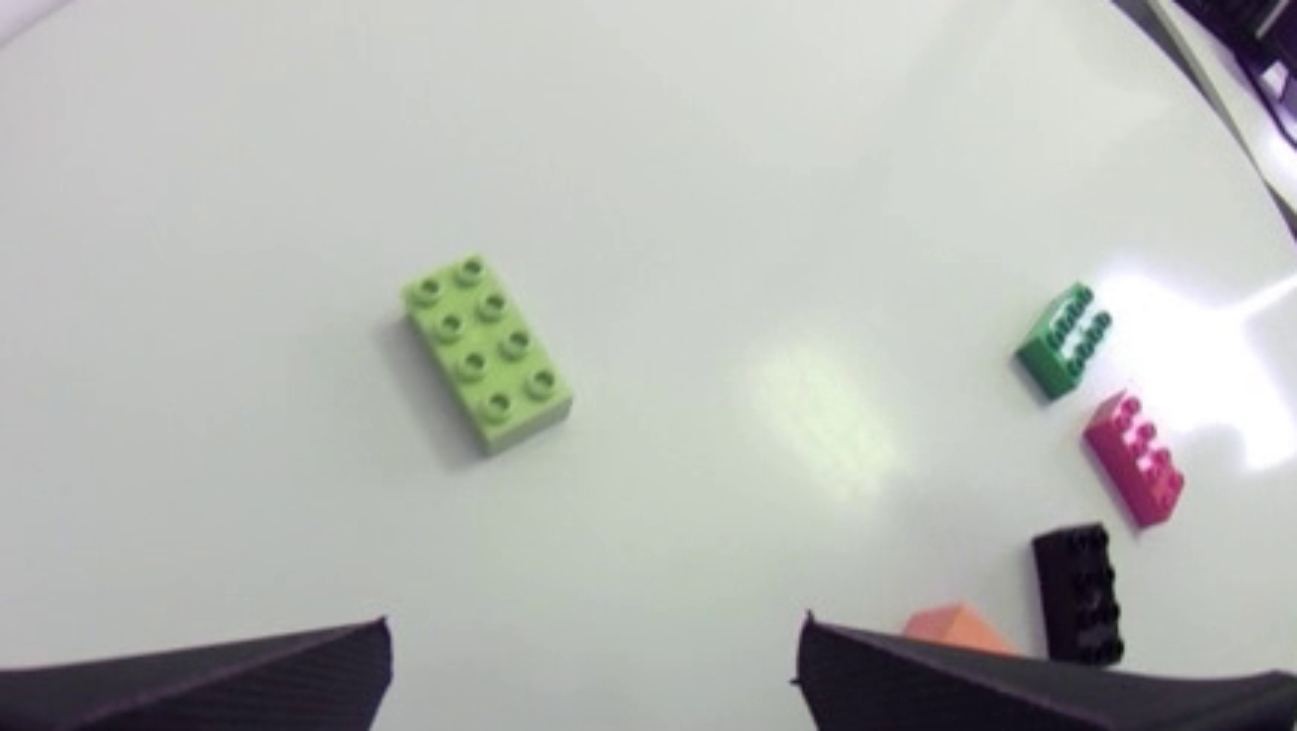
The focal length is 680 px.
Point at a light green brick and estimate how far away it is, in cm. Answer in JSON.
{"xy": [478, 335], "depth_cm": 21.4}
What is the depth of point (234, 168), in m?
0.245
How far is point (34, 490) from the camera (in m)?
0.195
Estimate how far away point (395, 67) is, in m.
0.272
